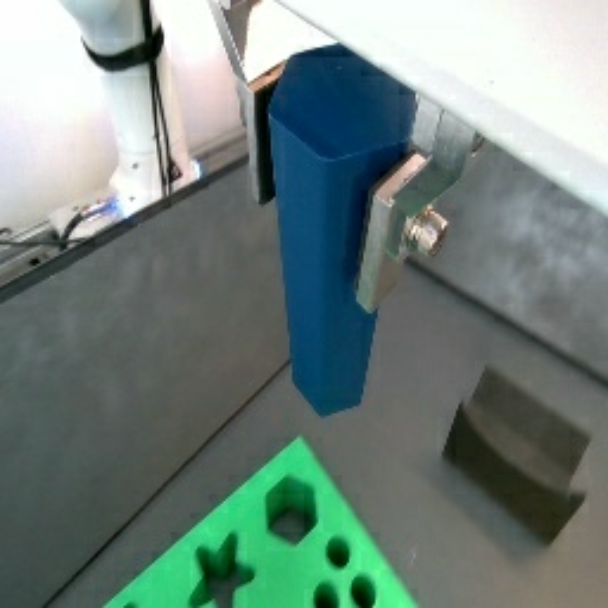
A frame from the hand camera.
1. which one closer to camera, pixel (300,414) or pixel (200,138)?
Pixel (300,414)
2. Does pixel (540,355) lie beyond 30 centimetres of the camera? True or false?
True
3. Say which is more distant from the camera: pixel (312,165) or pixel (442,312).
Pixel (442,312)
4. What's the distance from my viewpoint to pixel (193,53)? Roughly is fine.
93 centimetres
